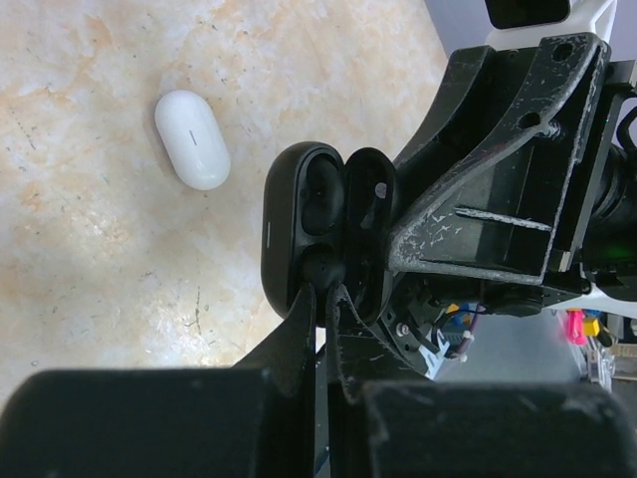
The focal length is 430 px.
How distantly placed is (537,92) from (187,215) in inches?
8.73

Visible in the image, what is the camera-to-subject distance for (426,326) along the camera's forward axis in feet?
1.45

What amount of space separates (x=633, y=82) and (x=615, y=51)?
0.45 m

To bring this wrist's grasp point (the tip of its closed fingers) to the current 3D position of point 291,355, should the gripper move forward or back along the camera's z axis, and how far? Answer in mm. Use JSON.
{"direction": "back", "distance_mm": 63}

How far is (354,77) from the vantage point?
436mm

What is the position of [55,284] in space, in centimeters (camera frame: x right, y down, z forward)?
(-14.5, 2.5, 23.7)

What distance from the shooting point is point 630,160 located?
0.22 metres

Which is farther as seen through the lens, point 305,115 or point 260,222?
point 305,115

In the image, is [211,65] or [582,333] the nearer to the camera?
[211,65]

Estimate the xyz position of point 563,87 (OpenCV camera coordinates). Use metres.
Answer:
(0.094, -0.058, 0.162)

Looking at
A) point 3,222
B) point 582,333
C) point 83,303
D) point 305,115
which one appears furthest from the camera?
point 582,333

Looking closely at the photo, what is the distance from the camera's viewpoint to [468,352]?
51.7cm

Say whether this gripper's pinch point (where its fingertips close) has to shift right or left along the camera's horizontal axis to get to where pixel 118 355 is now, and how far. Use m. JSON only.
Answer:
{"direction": "left", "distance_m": 0.120}

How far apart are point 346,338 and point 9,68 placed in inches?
9.88

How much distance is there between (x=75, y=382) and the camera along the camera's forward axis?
0.109 feet

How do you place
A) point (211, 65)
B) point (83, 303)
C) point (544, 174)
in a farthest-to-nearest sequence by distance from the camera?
point (211, 65) > point (83, 303) > point (544, 174)

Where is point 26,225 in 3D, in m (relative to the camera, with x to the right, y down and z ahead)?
(-0.157, -0.007, 0.231)

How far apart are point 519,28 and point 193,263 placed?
0.775 ft

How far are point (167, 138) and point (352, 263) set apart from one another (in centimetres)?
18.0

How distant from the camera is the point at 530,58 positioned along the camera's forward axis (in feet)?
0.61

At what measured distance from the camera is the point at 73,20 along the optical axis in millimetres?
260

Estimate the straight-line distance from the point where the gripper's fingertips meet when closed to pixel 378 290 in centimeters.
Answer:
1.9

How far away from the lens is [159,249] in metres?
0.28

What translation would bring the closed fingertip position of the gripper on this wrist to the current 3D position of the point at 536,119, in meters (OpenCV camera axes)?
(0.082, -0.066, 0.015)

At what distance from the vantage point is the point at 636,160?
0.716 ft

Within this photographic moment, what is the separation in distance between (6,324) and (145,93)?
16.1cm
